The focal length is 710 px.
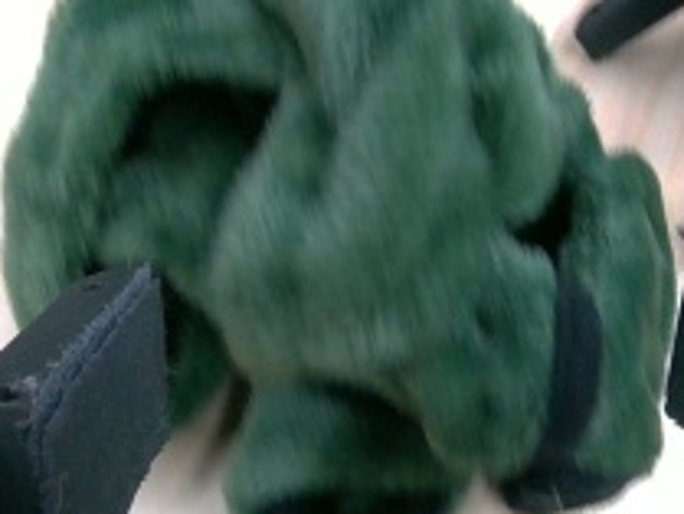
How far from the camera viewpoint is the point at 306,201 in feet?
0.43

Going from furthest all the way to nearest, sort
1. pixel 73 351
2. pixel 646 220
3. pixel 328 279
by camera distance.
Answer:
pixel 646 220 > pixel 328 279 > pixel 73 351

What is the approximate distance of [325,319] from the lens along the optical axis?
0.13m

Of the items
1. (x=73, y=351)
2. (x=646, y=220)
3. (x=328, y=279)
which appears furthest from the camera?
(x=646, y=220)

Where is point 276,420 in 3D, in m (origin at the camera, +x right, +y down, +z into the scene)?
(-0.014, 0.035, 0.151)

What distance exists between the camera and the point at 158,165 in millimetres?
155

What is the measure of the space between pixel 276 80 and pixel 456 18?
37 mm

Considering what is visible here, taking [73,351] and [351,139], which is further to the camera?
[351,139]

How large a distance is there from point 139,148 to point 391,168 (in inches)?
2.45

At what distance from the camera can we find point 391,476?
6.14 inches

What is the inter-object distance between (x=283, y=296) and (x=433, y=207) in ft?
0.10

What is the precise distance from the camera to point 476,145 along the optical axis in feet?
0.44

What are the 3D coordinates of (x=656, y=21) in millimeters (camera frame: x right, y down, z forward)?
(120, -90, 268)

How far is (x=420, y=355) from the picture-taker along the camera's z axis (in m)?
0.13

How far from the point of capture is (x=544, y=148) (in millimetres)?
145

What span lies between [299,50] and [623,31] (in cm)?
18.3

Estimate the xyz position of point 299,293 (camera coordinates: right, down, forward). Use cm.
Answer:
(-0.8, 0.7, 12.9)

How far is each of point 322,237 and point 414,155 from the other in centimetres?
2.2

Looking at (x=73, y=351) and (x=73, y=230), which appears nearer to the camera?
(x=73, y=351)

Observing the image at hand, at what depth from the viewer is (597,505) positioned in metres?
0.18

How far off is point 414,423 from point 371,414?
0.40 inches

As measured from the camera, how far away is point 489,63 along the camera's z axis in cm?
13.8
